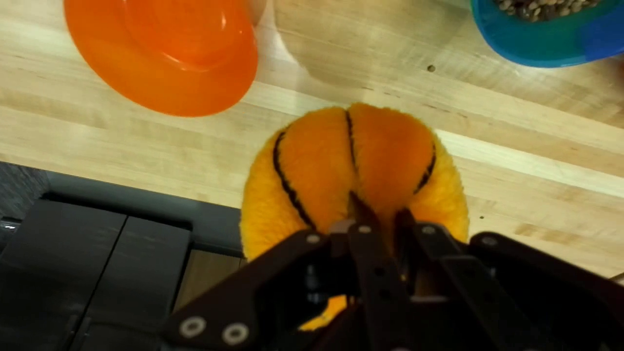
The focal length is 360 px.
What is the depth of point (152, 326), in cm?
207.6
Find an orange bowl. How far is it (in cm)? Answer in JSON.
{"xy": [195, 83], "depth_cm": 28.7}
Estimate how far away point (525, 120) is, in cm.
32.2
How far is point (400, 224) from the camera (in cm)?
13.8
